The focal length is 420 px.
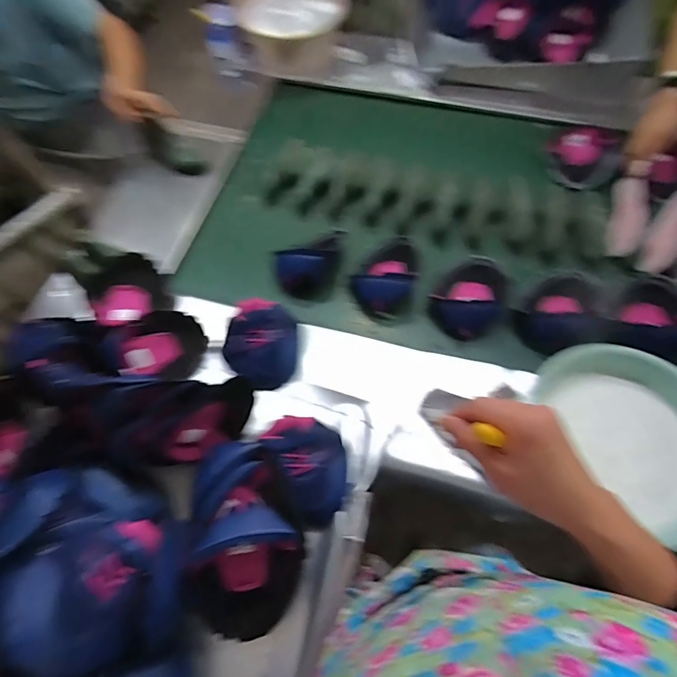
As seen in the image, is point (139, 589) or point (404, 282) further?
point (404, 282)

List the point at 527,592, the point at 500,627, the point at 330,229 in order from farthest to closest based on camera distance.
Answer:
1. the point at 330,229
2. the point at 527,592
3. the point at 500,627

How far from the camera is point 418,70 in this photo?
1.175 meters

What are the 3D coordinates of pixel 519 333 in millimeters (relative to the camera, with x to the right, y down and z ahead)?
(384, -11, 889)

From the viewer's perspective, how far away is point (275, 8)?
45.41 inches

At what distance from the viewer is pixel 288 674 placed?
61.4 cm

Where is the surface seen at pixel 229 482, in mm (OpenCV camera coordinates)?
(-172, 226, 658)

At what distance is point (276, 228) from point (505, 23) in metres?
0.897

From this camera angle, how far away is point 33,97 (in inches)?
44.63

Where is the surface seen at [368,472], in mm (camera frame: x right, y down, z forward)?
(52, 232, 726)

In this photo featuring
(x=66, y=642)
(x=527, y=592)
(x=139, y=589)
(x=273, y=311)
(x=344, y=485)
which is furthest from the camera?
(x=273, y=311)

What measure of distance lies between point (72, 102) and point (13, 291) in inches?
22.16

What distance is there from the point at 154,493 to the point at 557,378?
0.729m

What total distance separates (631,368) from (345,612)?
1.957 ft

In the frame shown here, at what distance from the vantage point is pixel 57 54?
1.051 m

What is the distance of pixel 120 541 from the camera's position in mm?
567

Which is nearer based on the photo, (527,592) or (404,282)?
(527,592)

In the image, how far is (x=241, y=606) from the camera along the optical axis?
632 mm

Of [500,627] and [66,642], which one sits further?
[66,642]

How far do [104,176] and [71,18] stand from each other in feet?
1.257

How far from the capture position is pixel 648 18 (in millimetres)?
972

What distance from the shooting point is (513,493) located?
32.1 cm

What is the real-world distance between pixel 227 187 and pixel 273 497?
30.47 inches
